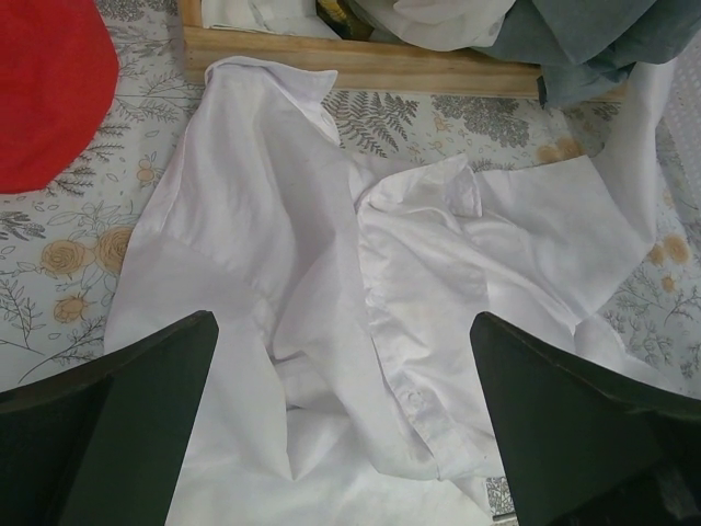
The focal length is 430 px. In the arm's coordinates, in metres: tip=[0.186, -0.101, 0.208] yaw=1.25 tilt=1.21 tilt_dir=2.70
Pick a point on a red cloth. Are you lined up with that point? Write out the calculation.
Red cloth: pixel (59, 66)
Going straight down, the gripper lands at: (283, 357)
Offset right in the image ≈ -0.172 m
Offset up in the image ≈ 0.212 m
Image right, in the arm's axes = (cos(yaw), sin(yaw)) = (cos(1.25), sin(1.25)) = (0.315, 0.949)
Image up, in the arm's axes = (-sin(yaw), cos(yaw)) = (-0.949, 0.315)
Move = offset right · image right + offset up · image up = -0.172 · (0.315, 0.949) + 0.212 · (-0.949, 0.315) = (-0.255, -0.096) m
Goal = tip + move = (0.186, -0.101) + (-0.255, -0.096) = (-0.069, -0.197) m
Length of the move = √((-0.255)² + (-0.096)²) = 0.272 m
Lined up (within 0.02 m)? 0.272 ≥ 0.02, so no
